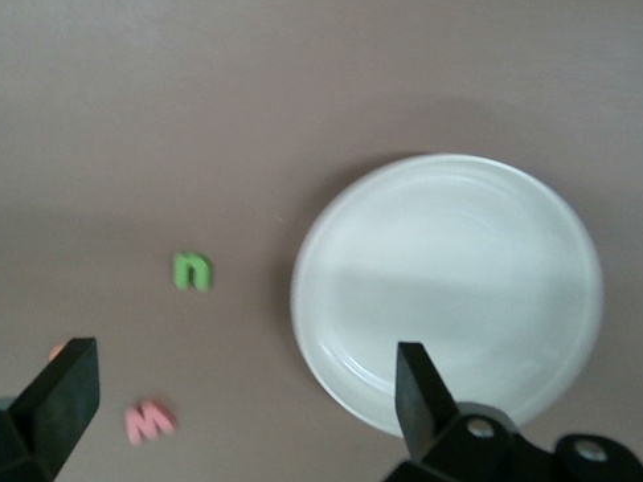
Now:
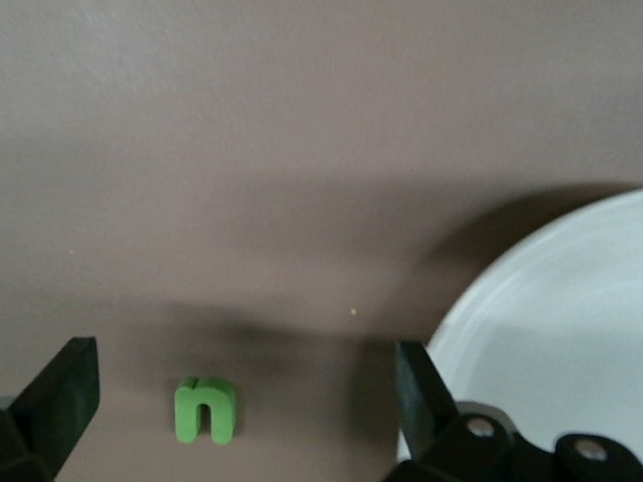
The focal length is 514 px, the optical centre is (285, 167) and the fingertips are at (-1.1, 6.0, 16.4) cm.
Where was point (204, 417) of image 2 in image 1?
[190, 275]
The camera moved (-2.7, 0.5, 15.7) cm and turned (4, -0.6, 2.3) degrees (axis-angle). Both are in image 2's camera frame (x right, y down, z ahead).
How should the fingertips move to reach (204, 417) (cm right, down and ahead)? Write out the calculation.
Match in image 1: (190, 275)
Lens distortion: small
Corrected for the turn = (190, 275) rotated by (-4, 0.6, -2.3) degrees = (199, 317)
Parallax in y = 317 - 417 = -100 px
Pixels from centre = 317 - 167 = 150 px
Depth = (focal length · move down - pixels from centre · move ahead) / parallax = (514 · 0.5 - 150 · 15.7) / (-100) = (257 - 2355) / (-100) = -2098 / (-100) = 21.0 cm
Right of the camera = (x - centre x) · depth / focal length = (204 - 285) · 21.0 / 514 = -3.3 cm
Down from the camera = (y - centre y) · depth / focal length = (417 - 167) · 21.0 / 514 = 10.2 cm
From the fingertips = (right, down, depth) - fingertips = (-3.3, 10.2, 21.0) - (-1.1, 6.0, 16.4) = (-2.2, 4.2, 4.6) cm
Would the fingertips close on that exact spot? no
